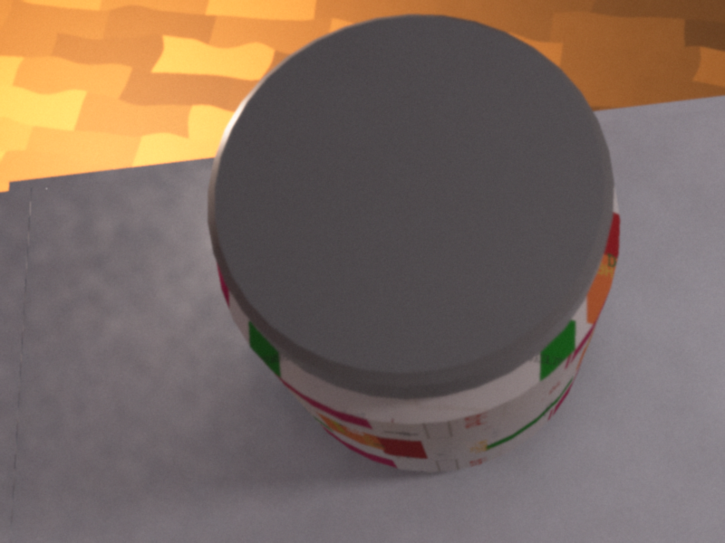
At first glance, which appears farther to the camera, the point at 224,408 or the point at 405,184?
the point at 224,408

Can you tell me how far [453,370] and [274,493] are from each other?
0.355 feet

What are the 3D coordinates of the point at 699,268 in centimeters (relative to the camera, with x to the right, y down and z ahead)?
(9.4, -0.1, 26.3)

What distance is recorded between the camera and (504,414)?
19.3 cm

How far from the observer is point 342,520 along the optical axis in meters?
0.252

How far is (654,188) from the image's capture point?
273 millimetres

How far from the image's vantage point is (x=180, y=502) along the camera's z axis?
25.9cm

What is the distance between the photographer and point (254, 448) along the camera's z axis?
262 millimetres

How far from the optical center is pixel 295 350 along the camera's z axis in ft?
0.561

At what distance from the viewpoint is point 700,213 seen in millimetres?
269

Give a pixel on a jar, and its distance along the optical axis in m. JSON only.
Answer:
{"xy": [417, 235], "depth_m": 0.175}

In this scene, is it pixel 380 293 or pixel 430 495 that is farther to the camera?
pixel 430 495

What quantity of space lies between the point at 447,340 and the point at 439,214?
0.96 inches

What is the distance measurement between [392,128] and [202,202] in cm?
12.0

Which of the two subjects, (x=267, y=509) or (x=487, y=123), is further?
(x=267, y=509)

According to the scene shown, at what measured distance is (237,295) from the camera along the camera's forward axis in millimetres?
176

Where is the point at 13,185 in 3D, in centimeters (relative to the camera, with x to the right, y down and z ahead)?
(-11.2, -2.7, 30.0)

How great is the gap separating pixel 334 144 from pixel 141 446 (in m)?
0.125
